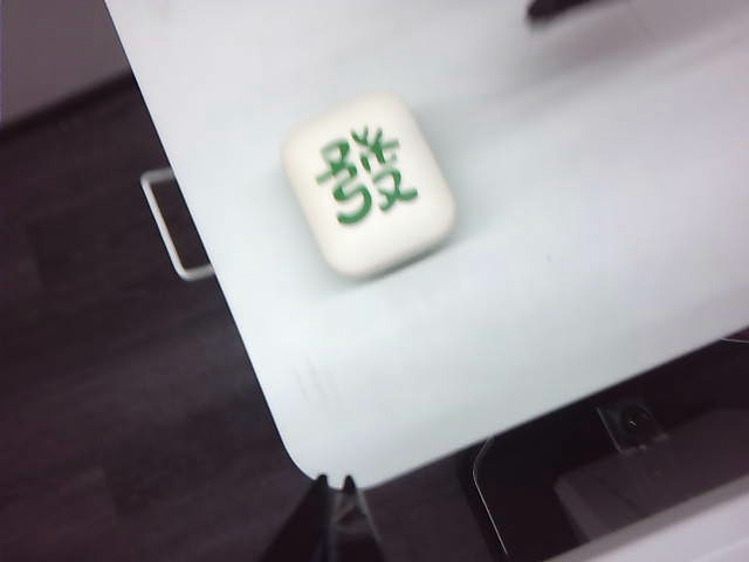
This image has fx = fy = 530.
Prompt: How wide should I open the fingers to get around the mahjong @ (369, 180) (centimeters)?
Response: 8.3 centimeters

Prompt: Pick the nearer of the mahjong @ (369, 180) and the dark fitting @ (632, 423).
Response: The mahjong is the nearer one.

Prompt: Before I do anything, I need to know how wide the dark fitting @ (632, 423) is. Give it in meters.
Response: Roughly 0.070 meters.

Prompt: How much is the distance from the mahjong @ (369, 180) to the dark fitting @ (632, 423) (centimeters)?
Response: Estimated: 70.0 centimeters.

